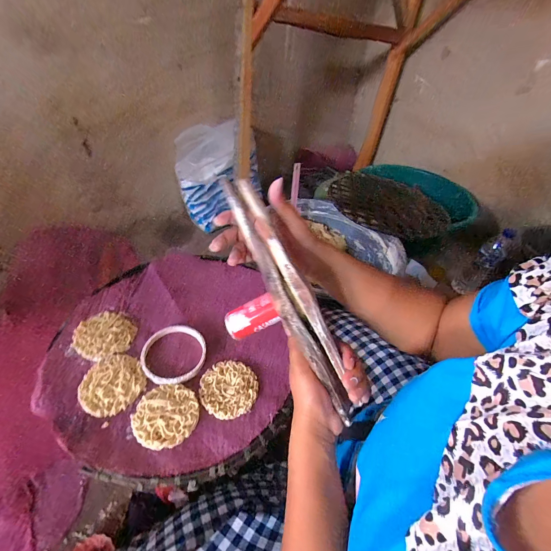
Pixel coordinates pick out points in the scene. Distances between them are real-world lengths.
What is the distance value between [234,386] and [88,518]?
34.0 cm

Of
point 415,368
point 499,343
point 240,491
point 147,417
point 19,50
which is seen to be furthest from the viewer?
point 19,50

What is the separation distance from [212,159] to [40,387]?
0.742 metres

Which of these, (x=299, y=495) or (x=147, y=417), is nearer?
(x=299, y=495)

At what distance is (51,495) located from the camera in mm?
456

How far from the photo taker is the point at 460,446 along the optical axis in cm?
20.6

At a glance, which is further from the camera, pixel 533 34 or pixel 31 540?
pixel 533 34

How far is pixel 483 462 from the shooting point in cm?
19.1

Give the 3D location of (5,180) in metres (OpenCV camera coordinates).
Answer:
(-0.686, -0.242, 0.709)

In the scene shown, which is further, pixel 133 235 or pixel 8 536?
pixel 133 235

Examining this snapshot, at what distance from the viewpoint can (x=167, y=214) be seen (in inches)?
37.53

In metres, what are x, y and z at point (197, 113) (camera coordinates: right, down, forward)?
(-0.242, -0.505, 0.869)

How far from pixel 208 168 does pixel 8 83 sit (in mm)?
480

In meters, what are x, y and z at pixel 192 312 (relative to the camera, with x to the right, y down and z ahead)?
(-0.136, 0.062, 0.460)

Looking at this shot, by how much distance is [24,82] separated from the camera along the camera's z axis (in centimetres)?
63.1

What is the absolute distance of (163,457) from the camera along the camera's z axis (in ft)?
1.011

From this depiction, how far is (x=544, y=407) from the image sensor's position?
178mm

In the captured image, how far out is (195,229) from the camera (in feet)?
3.308

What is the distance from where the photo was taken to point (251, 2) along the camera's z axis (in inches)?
24.71

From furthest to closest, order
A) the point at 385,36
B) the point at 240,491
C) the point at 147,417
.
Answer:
the point at 385,36 > the point at 240,491 > the point at 147,417

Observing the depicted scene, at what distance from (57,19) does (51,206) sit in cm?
43.4

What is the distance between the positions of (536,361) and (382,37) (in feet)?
3.314

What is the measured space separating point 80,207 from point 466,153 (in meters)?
1.337
